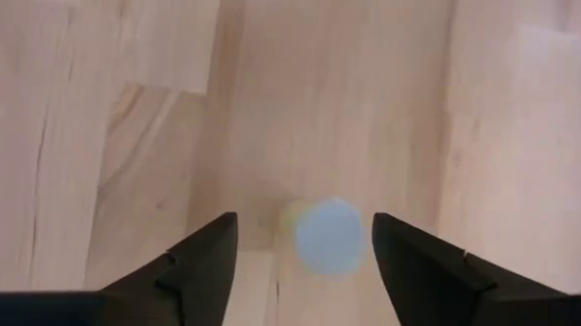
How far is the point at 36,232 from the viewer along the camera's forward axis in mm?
150

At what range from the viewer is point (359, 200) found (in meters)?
0.180

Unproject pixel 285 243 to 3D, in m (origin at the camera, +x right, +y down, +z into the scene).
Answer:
(-0.003, 0.043, 0.171)

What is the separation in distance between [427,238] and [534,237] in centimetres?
16.2

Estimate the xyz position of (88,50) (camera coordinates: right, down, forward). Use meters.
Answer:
(-0.104, -0.058, 0.160)

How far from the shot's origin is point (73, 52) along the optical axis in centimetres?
15.9

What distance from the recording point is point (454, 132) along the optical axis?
0.193 metres

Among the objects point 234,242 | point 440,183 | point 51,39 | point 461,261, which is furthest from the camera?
point 440,183

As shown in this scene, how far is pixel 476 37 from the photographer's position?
0.199 metres

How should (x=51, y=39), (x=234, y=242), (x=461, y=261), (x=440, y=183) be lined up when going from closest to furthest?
(x=461, y=261)
(x=234, y=242)
(x=51, y=39)
(x=440, y=183)

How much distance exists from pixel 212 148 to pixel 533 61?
206mm

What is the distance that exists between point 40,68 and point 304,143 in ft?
0.458

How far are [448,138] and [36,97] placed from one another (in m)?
0.224

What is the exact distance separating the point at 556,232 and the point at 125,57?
10.72 inches

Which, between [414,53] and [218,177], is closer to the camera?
[218,177]

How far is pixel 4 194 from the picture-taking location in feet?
0.488

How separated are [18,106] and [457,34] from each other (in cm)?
24.5

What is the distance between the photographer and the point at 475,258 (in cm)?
7.2

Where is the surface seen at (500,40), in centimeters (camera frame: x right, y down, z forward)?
(13.0, -7.6, 20.2)

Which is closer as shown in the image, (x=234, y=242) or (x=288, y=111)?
(x=234, y=242)

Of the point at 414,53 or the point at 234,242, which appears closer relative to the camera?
the point at 234,242

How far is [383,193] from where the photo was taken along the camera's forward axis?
18.3 centimetres

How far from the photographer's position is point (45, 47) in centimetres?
15.6
